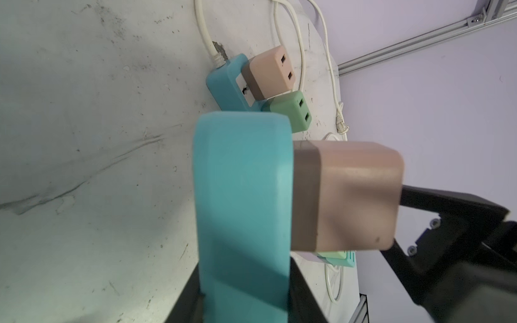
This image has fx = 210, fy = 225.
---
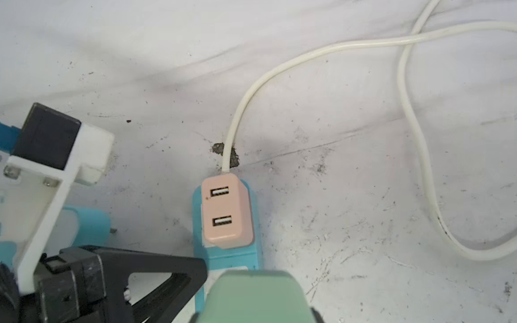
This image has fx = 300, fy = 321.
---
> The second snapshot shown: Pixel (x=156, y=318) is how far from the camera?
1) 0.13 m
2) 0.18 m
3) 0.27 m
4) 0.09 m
2) 0.18 m
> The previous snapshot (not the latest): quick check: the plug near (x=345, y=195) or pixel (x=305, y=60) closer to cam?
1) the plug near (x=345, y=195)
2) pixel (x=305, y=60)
1) the plug near (x=345, y=195)
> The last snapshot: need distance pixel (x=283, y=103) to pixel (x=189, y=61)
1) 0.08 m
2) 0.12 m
2) 0.12 m
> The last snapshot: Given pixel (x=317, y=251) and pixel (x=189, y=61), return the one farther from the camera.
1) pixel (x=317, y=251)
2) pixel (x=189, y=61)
2) pixel (x=189, y=61)
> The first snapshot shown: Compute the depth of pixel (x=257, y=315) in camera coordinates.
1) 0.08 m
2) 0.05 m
1) 0.08 m
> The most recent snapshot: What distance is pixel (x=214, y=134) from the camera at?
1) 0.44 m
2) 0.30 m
2) 0.30 m
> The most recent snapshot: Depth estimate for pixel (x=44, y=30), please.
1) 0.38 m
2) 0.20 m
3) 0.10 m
1) 0.38 m
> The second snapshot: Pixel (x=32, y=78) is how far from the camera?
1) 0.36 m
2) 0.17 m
1) 0.36 m
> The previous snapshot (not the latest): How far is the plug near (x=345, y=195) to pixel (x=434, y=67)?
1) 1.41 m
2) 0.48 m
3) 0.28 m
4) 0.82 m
4) 0.82 m
